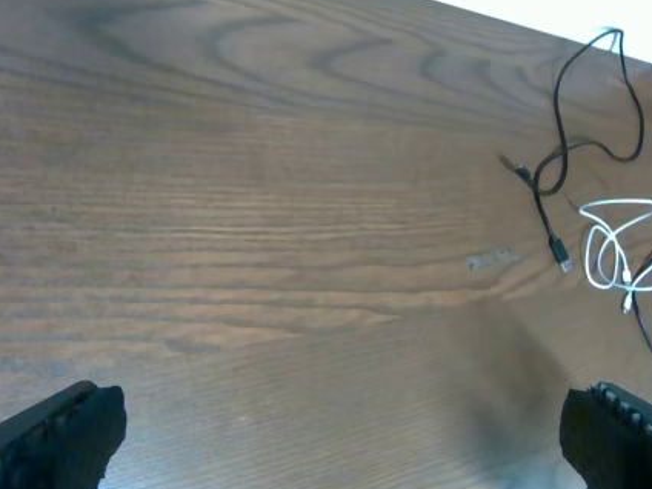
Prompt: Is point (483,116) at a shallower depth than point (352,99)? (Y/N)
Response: N

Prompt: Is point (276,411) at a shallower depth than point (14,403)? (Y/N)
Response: N

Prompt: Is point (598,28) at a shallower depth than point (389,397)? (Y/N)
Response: N

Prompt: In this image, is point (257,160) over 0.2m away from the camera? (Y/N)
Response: Y

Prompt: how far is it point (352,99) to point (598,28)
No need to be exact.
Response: Somewhere around 0.45m.

